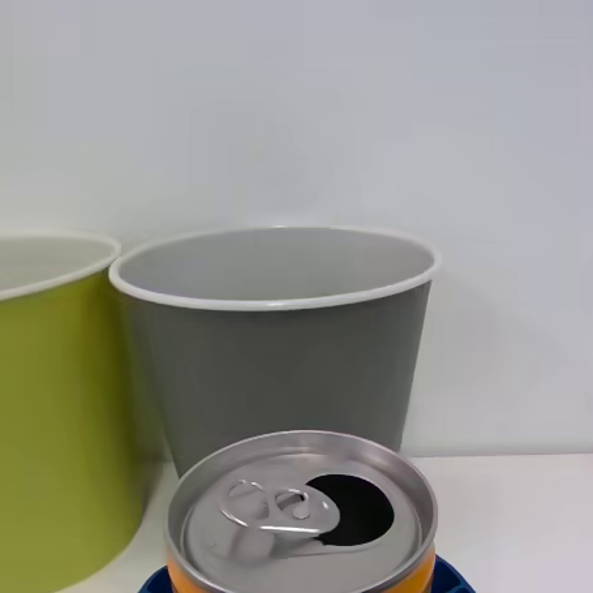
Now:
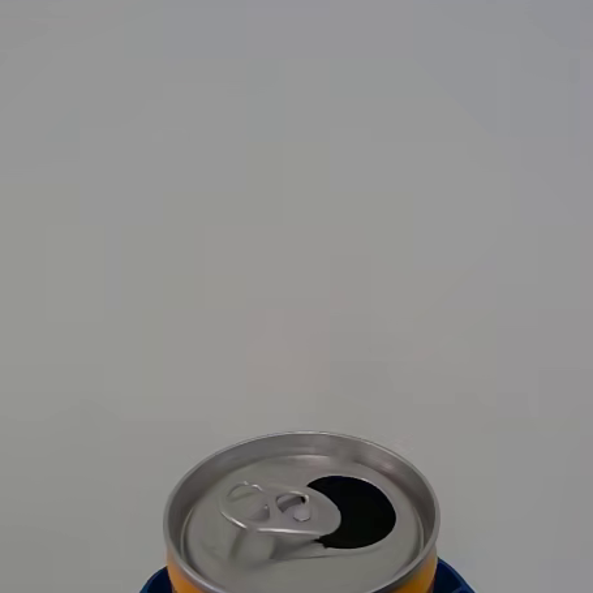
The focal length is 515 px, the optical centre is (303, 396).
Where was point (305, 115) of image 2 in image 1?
out of view
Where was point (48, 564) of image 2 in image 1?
[42, 115]
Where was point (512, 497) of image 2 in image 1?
[416, 68]
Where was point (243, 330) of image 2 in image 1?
out of view
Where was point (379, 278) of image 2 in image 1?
out of view
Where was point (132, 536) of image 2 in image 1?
[114, 87]
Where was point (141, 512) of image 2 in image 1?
[123, 62]
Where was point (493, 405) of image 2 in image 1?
out of view
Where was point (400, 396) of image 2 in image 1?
out of view
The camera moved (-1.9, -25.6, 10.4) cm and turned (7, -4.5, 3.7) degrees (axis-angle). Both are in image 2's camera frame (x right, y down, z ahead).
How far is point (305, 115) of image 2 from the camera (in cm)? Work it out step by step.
In image 1: out of view, so can't triangulate
Depth ≈ 22.8 cm
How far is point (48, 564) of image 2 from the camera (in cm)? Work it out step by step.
In image 1: (42, 115)
Lens distortion: small
With the camera's turn undone = (42, 115) rotated by (-7, 4.5, -3.7) degrees = (89, 214)
Shift in y = 214 - 564 = -350 px
Pixels from centre = 214 - 396 = -182 px
Depth = (focal length * move down - pixels from centre * move ahead) / shift = (515 * (-25.6) - (-182) * 10.4) / (-350) = (-13184 - (-1892.8)) / (-350) = -11291.2 / (-350) = 32.3 cm
